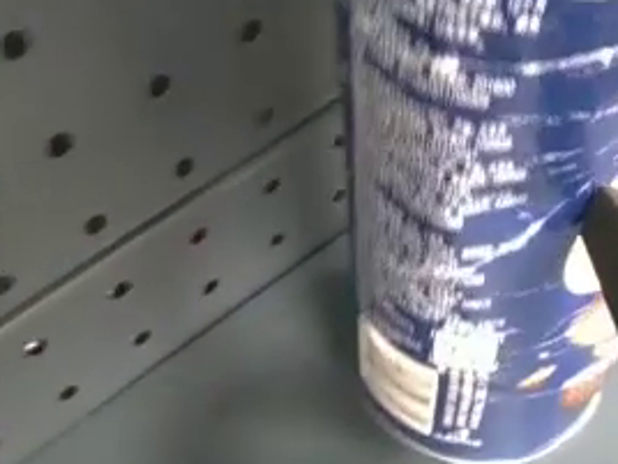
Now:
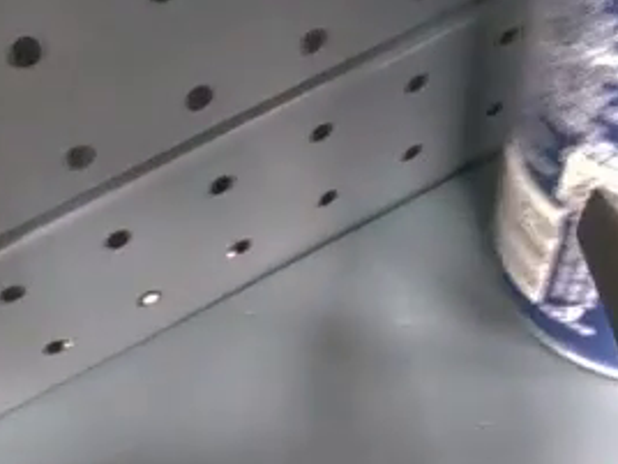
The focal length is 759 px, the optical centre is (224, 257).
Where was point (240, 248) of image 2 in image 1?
[140, 340]
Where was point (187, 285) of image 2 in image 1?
[98, 380]
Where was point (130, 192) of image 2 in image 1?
[43, 308]
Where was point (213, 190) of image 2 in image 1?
[112, 296]
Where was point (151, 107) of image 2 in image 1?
[56, 238]
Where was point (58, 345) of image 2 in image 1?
out of view
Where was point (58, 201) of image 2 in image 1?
out of view
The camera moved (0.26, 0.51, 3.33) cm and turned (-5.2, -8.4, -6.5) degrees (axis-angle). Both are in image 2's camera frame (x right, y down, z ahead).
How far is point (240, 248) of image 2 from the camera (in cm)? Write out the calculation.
Same point in image 1: (140, 340)
Lens distortion: small
With the camera's turn undone = (140, 340) rotated by (5.2, 8.4, 6.5) degrees = (247, 267)
Parallax in y = 267 - 248 = 19 px
Pixels from centre = 267 - 257 = 10 px
Depth = (focal length * move down - pixels from centre * move ahead) / parallax = (759 * 0.51 - 10 * 3.33) / 19 = (387.09 - 33.3) / 19 = 353.79 / 19 = 18.6 cm
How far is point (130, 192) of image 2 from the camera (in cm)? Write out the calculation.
Same point in image 1: (43, 308)
Lens distortion: small
With the camera's turn undone = (43, 308) rotated by (5.2, 8.4, 6.5) degrees = (157, 225)
Parallax in y = 225 - 192 = 33 px
Pixels from centre = 225 - 257 = -32 px
Depth = (focal length * move down - pixels from centre * move ahead) / parallax = (759 * 0.51 - (-32) * 3.33) / 33 = (387.09 - (-106.56)) / 33 = 493.65 / 33 = 15.0 cm
